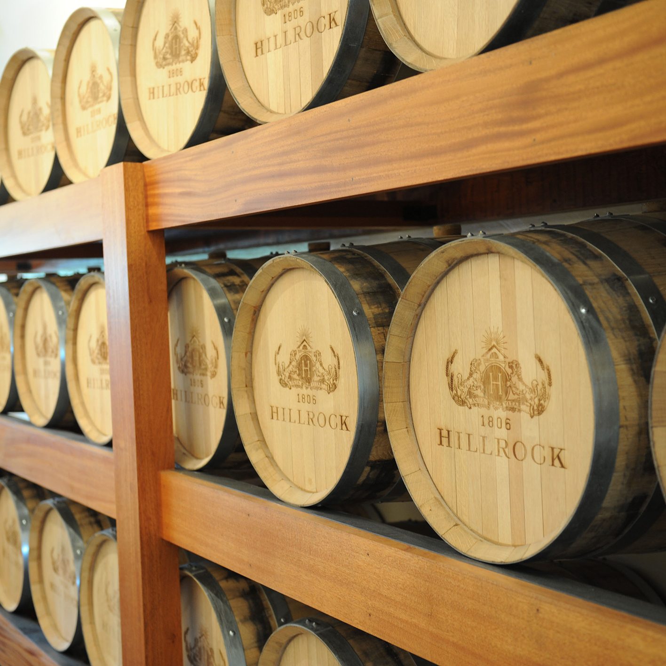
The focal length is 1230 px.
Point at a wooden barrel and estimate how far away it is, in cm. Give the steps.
Pixel: (319, 369)
Opposite edges: (303, 505), (337, 249)
Apparent span = sqrt((337 - 303)^2 + (505 - 249)^2) = 258 px
Real span ≈ 48.7 cm
Depth = focal length * real span / apparent span = 1230 * 48.7 / 258 = 232.2 cm
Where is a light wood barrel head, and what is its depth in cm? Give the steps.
Pixel: (491, 399)
Opposite edges: (477, 239), (507, 561)
Apparent span = sqrt((507 - 477)^2 + (561 - 239)^2) = 323 px
Real span ≈ 51.3 cm
Depth = focal length * real span / apparent span = 1230 * 51.3 / 323 = 195.4 cm
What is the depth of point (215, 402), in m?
2.686
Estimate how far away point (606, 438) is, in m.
1.751
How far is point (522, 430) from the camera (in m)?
1.899
